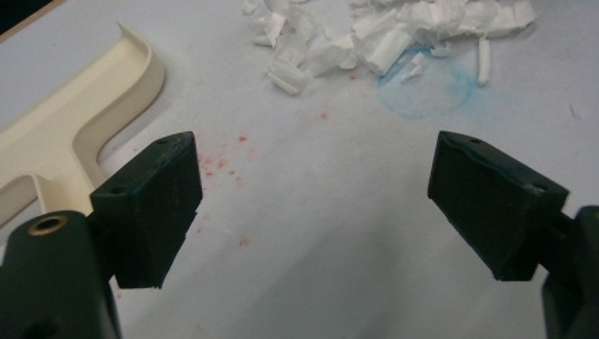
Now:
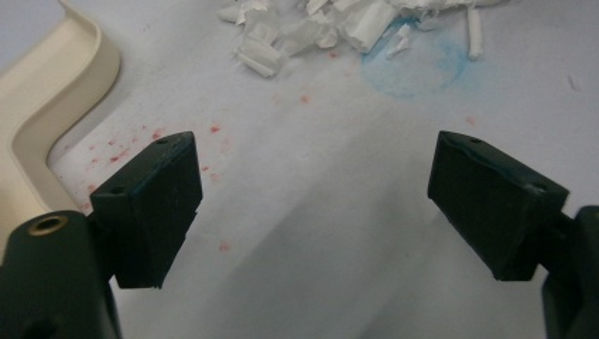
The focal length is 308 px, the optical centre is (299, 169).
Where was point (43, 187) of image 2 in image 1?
[95, 180]
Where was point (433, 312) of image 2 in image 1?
[427, 312]
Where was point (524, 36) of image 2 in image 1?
[531, 66]
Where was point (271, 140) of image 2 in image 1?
[292, 150]
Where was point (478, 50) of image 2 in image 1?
[486, 77]
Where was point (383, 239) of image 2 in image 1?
[386, 243]
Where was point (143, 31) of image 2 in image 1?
[186, 51]
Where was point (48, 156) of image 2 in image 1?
[98, 155]
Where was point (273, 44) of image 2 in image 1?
[299, 66]
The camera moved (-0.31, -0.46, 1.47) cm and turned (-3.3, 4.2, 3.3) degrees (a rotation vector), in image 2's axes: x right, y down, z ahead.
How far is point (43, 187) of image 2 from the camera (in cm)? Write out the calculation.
Same point in image 1: (95, 180)
Lens distortion: small
Corrected for the turn = (95, 180) rotated by (3.3, -4.2, -3.3) degrees = (62, 175)
Parallax in x = 62 - 43 = 19 px
Pixels from centre = 62 - 299 = -237 px
Depth = (focal length × move right - pixels from centre × move ahead) / parallax = (308 × (-0.31) - (-237) × 1.47) / 19 = (-95.48 - (-348.39)) / 19 = 252.91 / 19 = 13.3 cm
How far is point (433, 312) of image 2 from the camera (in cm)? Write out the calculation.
Same point in image 1: (427, 312)
Lens distortion: small
Corrected for the turn = (427, 312) rotated by (3.3, -4.2, -3.3) degrees = (406, 281)
Parallax in y = 281 - 312 = -31 px
Pixels from centre = 281 - 169 = 112 px
Depth = (focal length × move down - pixels from centre × move ahead) / parallax = (308 × (-0.46) - 112 × 1.47) / (-31) = (-141.68 - 164.64) / (-31) = -306.32 / (-31) = 9.9 cm
